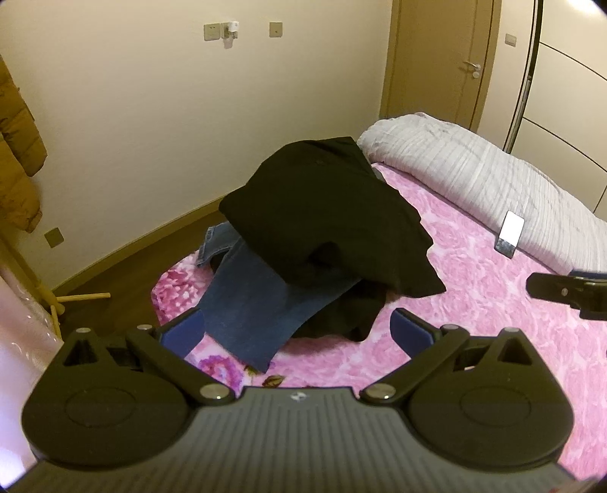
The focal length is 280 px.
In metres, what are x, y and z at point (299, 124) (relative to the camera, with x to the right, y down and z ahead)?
(-0.007, -0.719, 1.599)

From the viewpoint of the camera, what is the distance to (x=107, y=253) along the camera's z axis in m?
1.087

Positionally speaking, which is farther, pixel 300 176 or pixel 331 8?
pixel 331 8

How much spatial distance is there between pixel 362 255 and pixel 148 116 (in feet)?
3.419

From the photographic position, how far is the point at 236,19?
933 mm

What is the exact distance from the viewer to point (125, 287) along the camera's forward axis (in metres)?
1.067

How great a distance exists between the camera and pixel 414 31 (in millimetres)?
1618

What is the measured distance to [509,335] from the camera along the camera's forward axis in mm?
76

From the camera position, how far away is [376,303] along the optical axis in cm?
43.7

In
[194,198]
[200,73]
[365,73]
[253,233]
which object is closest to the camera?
[253,233]

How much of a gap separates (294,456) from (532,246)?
36.80 inches

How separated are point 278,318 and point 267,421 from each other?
360mm

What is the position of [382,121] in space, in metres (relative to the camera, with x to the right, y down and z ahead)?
(0.320, -0.483, 1.010)

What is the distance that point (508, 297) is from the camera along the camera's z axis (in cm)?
57.2

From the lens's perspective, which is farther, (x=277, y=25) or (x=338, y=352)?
(x=277, y=25)

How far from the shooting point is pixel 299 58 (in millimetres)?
1307

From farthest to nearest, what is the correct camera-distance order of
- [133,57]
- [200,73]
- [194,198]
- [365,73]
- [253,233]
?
[365,73], [194,198], [200,73], [133,57], [253,233]

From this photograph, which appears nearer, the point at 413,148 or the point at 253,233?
the point at 253,233

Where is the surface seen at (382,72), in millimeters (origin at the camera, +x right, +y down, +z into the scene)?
(649, -1364, 1895)

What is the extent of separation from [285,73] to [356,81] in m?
0.694

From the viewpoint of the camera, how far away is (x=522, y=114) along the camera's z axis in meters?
1.421

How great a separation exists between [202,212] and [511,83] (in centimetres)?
224.3

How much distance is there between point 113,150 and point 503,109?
2375mm
